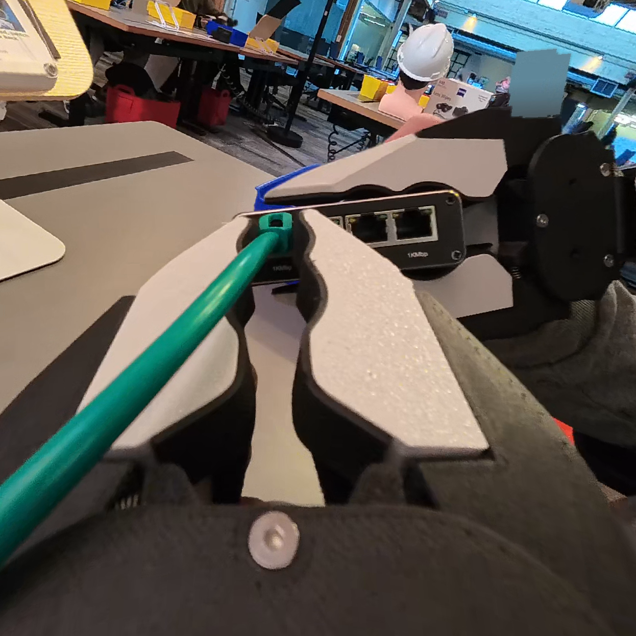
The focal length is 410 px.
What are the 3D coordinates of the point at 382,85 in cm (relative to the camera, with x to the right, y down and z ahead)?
(34.1, -126.8, 208.0)

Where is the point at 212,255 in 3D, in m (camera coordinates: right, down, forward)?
(-0.028, -0.017, 0.102)

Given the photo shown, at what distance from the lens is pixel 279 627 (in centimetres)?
4.8

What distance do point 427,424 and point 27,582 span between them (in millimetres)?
56

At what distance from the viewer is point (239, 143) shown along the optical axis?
3.273m

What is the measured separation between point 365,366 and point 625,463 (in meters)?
0.409

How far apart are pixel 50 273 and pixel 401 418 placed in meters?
0.414

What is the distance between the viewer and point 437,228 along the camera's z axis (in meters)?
0.150

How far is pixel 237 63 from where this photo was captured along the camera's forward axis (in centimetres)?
310.4

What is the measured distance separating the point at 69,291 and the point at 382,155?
0.340 m

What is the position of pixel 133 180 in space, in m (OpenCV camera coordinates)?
(-0.287, -0.217, 0.584)

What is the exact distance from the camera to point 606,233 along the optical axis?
0.631ft

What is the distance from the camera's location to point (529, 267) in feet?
0.617

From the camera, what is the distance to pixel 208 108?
325.0cm

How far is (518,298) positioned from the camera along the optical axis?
186 mm

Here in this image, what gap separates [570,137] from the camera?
0.178 m
